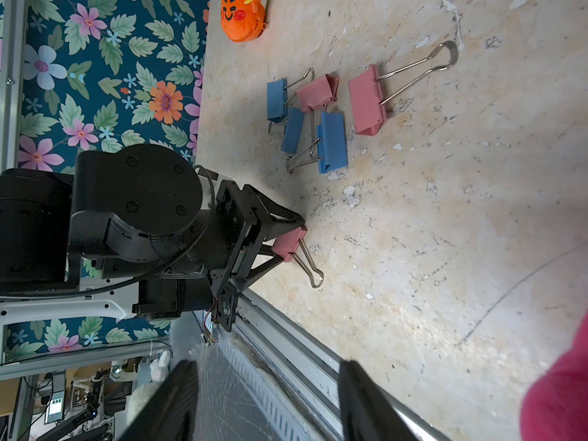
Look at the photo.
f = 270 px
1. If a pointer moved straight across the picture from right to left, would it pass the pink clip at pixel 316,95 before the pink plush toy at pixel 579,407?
No.
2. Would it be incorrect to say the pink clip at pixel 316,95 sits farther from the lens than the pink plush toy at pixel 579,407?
No.
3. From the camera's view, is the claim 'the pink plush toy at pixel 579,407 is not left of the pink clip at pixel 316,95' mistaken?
No.
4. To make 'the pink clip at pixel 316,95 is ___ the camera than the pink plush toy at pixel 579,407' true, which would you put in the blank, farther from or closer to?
Farther from.
